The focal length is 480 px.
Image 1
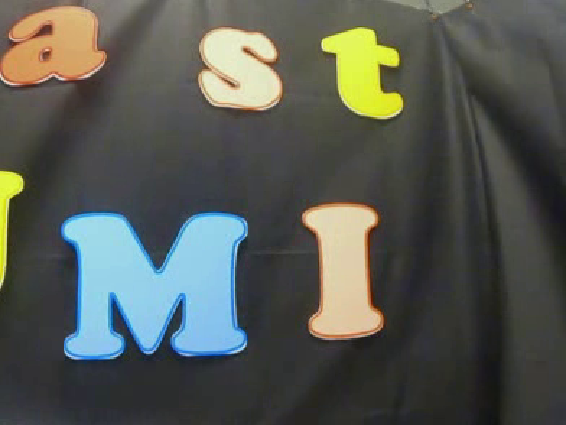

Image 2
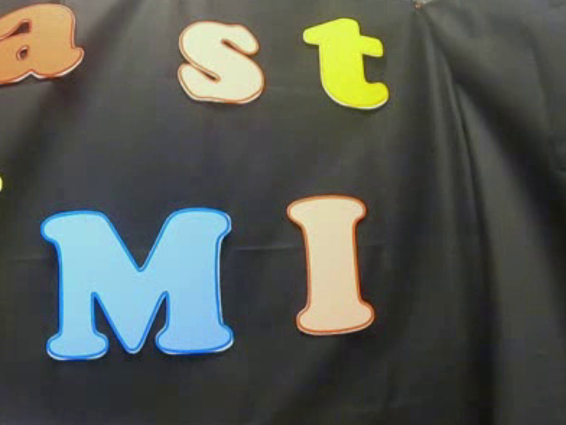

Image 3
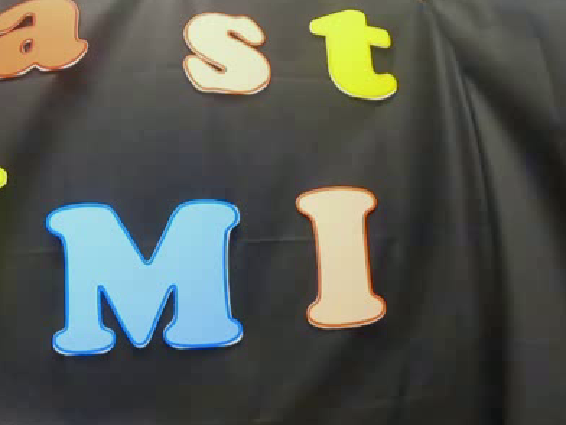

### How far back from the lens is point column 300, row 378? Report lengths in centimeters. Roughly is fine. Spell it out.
eighty-three centimetres

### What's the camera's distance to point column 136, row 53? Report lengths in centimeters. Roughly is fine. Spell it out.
eighty-eight centimetres

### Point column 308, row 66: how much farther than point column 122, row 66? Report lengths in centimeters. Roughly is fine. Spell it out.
fourteen centimetres

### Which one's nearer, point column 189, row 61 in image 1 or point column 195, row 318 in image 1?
point column 195, row 318 in image 1

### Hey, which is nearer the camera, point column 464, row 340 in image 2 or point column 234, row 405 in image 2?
point column 234, row 405 in image 2

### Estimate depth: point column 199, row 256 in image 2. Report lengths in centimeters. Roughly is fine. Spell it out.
eighty-four centimetres

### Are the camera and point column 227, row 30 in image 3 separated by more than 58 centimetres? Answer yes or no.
yes

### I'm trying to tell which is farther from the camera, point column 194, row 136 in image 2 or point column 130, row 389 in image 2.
point column 194, row 136 in image 2

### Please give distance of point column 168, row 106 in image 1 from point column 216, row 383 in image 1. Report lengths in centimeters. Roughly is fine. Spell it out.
sixty-three centimetres

